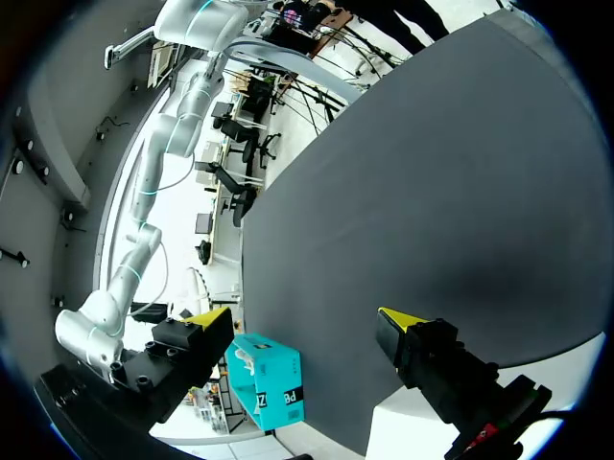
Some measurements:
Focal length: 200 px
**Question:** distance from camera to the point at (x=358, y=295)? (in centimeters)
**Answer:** 41.8 cm

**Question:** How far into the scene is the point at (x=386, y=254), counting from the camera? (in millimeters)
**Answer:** 375 mm

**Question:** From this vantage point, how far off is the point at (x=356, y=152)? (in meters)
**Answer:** 0.473 m

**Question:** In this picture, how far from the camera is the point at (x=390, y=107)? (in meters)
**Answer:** 0.382 m

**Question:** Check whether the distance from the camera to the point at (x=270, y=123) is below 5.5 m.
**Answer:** yep

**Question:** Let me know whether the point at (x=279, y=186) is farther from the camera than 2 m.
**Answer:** nope

